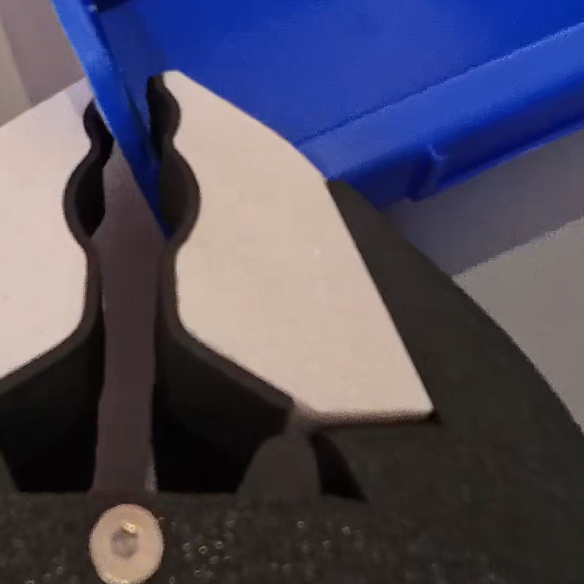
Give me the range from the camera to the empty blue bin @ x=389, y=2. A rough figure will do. 21 cm
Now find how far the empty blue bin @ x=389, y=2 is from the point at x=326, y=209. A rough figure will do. 16 cm
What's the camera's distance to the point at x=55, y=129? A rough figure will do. 10 cm
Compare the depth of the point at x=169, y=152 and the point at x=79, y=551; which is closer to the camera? the point at x=79, y=551
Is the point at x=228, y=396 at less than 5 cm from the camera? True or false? false
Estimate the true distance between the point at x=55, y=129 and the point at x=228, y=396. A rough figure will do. 6 cm
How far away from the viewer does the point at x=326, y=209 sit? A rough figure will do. 9 cm
